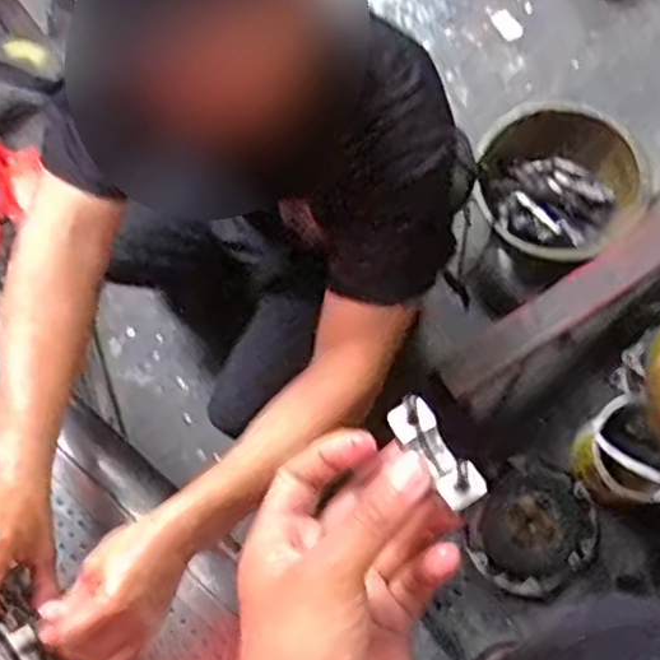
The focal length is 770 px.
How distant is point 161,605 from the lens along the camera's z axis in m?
0.67

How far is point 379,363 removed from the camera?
79.2 centimetres

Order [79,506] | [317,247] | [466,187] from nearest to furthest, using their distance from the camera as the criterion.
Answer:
[79,506], [317,247], [466,187]

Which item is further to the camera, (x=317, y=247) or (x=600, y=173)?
(x=600, y=173)

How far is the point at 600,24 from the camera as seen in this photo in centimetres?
171.4

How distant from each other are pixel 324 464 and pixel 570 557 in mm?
1191

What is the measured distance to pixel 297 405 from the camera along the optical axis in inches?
30.48

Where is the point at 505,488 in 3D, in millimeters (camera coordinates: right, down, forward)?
(329, 298, 1407)

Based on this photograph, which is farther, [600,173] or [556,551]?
[600,173]

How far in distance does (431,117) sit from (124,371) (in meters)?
1.00

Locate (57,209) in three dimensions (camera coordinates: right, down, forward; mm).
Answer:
(-267, -117, 804)

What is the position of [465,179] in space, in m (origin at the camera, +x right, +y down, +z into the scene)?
(0.209, -0.229, 1.189)

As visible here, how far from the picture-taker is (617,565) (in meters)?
1.38

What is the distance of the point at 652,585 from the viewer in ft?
4.49

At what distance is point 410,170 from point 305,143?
0.401 feet

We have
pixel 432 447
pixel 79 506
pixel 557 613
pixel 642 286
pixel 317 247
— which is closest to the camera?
pixel 432 447

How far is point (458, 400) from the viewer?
140.5 cm

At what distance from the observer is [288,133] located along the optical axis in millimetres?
883

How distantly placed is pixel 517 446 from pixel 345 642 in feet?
3.87

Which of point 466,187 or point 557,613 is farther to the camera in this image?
point 557,613

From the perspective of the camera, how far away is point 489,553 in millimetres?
1402

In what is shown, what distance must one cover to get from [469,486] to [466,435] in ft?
3.72

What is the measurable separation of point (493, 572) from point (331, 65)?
972mm
